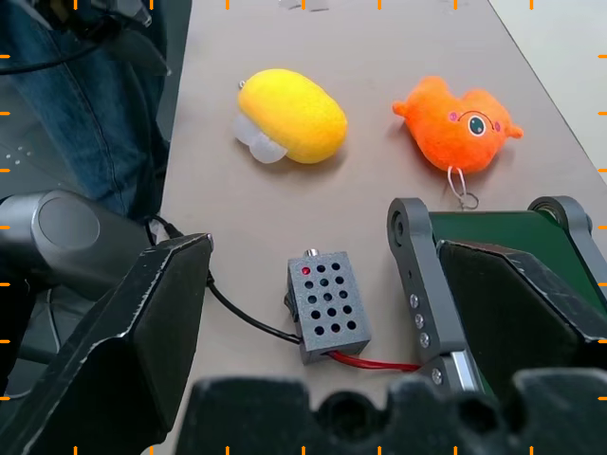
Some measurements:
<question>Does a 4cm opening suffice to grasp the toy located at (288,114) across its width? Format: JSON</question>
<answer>{"result": false}</answer>
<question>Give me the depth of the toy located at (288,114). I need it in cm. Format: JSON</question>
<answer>{"result_cm": 29.0}</answer>
